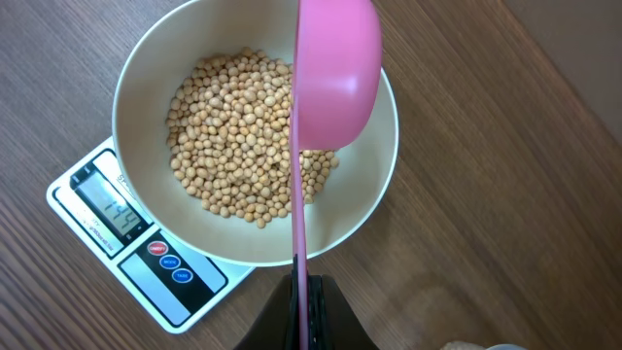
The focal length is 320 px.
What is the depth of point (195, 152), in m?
0.224
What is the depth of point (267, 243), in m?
0.204
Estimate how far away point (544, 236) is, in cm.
33.8
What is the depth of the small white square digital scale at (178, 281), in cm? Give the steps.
Actual size ≈ 15.1 cm
Edges: (80, 161), (214, 304)
Size in pixels = √((214 − 80)² + (304 − 161)²) = 196 px
Distance from the camera = focal length × actual size / size in pixels = 320 × 15.1 / 196 = 24.7 cm
